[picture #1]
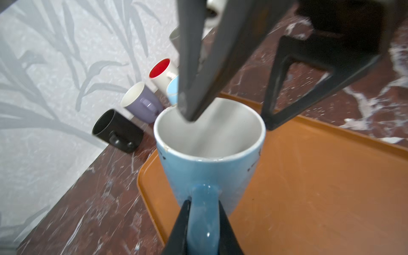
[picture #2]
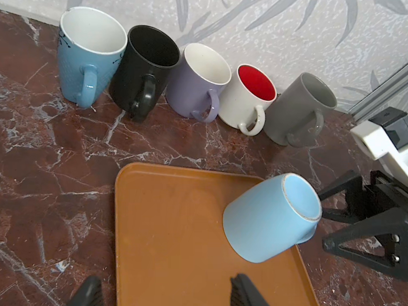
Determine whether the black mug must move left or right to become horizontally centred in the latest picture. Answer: Right
